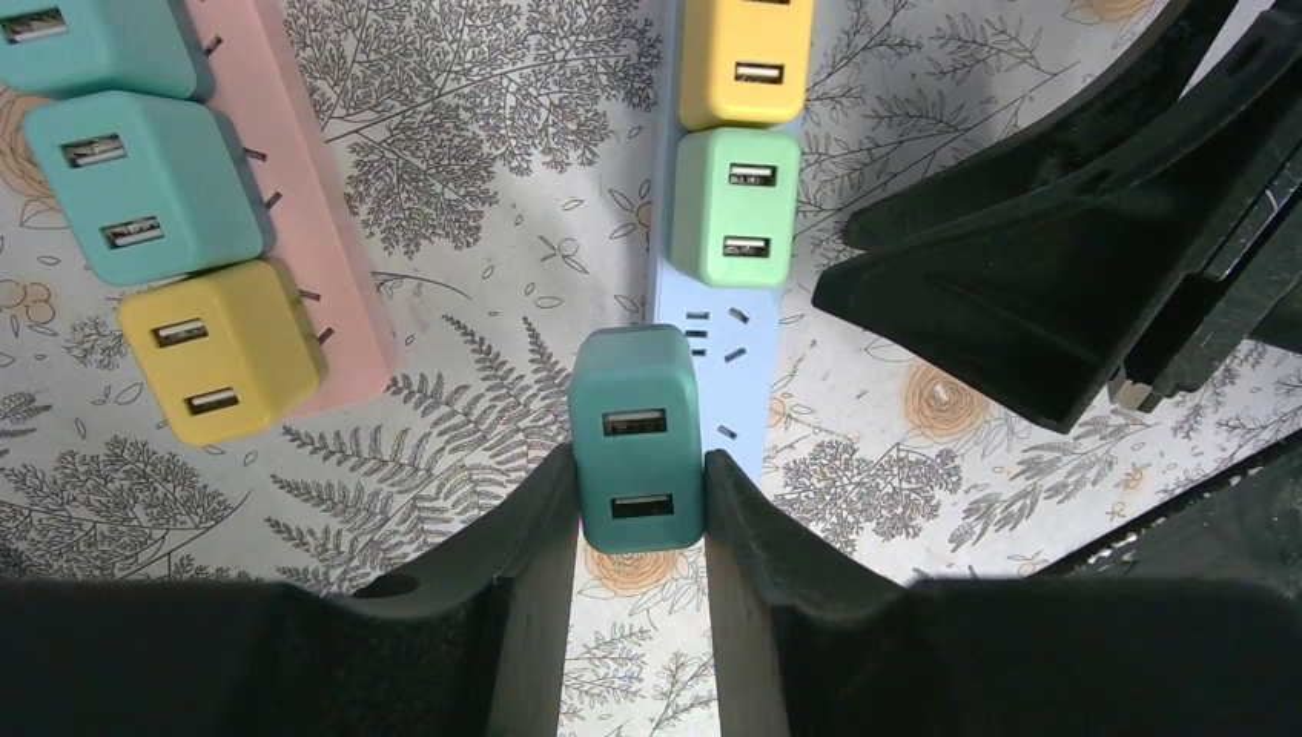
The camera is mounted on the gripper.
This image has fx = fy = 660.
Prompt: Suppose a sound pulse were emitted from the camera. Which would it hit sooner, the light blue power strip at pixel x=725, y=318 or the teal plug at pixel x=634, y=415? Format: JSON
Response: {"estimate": "the teal plug"}

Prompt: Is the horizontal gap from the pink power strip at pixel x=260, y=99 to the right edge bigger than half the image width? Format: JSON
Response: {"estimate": "yes"}

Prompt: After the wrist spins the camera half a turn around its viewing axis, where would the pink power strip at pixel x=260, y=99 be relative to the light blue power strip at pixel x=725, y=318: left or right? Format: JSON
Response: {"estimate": "right"}

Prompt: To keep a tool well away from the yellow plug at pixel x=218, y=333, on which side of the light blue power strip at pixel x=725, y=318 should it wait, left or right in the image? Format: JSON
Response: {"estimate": "right"}

